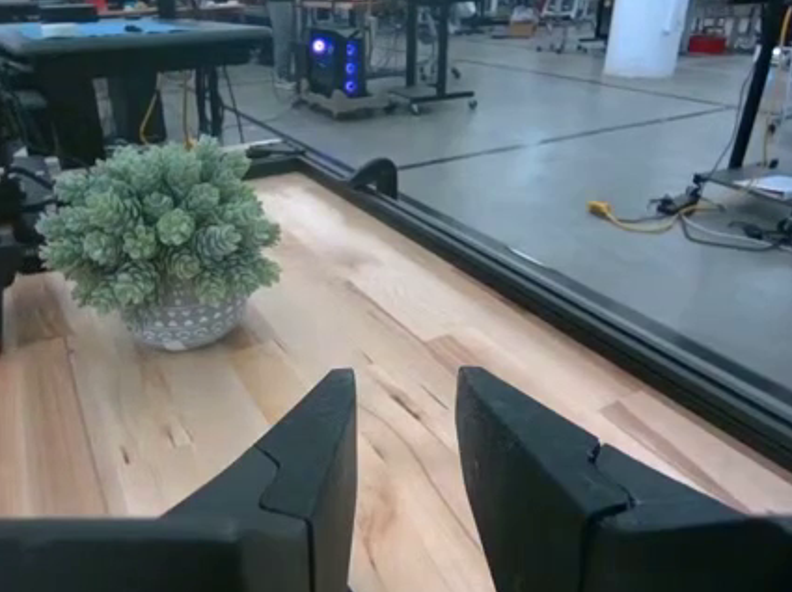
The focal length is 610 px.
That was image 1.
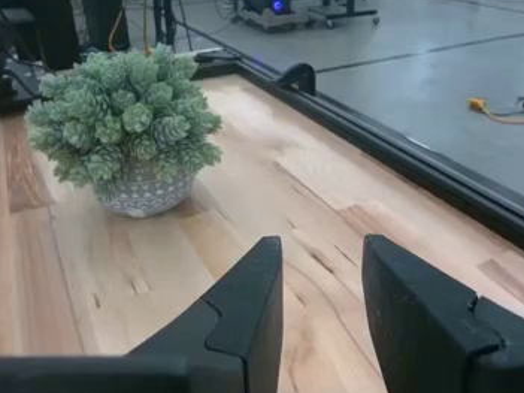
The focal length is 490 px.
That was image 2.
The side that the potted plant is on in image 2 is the left.
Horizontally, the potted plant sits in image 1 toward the left.
